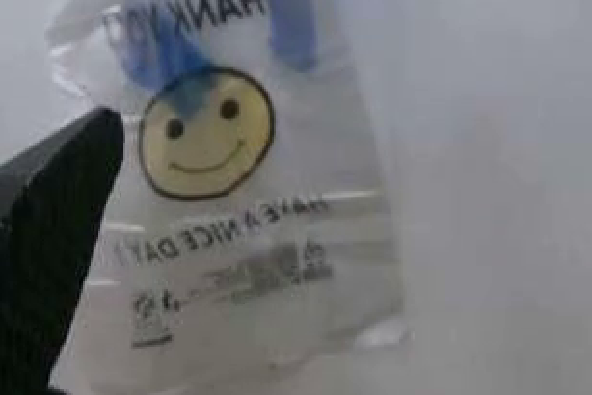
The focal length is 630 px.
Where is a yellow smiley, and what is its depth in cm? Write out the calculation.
Pixel: (199, 155)
Endpoints: (139, 133), (272, 133)
Span in pixels = 272 - 139 = 133 px
Actual span: about 11.7 cm
Depth = focal length * actual span / span in pixels = 630 * 11.7 / 133 = 55.4 cm
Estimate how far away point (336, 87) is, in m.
0.547
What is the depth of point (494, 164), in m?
0.548
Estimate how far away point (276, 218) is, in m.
0.577
